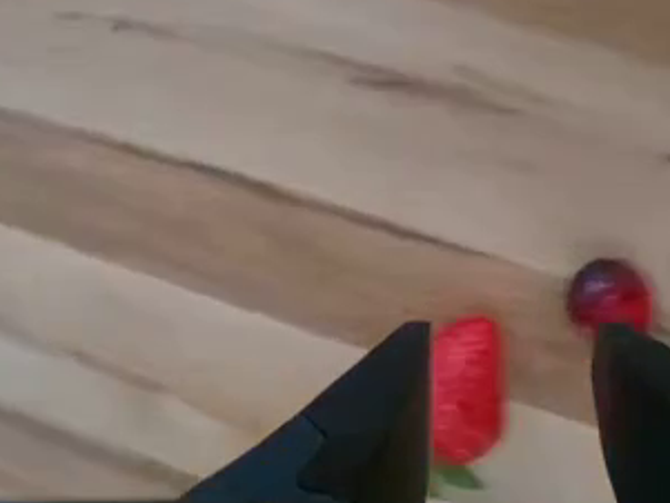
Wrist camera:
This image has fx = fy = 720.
Prompt: Of the two, pixel (604,125) and pixel (92,163), which is closest to the camera?
Response: Pixel (604,125).

Prompt: Give an estimate of the distance between pixel (223,165) and pixel (604,125).
Response: 9.2 centimetres.

Prompt: How far is pixel (223,165) from where the picture was taken?
Response: 18.3 centimetres.

Prompt: What distance separates pixel (281,308) from the camera?
Response: 20.2 centimetres.

Prompt: What's the 3D distance pixel (281,308) to pixel (92,163)?
Response: 6.2 centimetres.

Prompt: How far from the camera would you say pixel (506,323) is?
Response: 17.6 centimetres.

Prompt: In this picture, how far from the camera is pixel (566,475)?
Response: 19.7 centimetres.

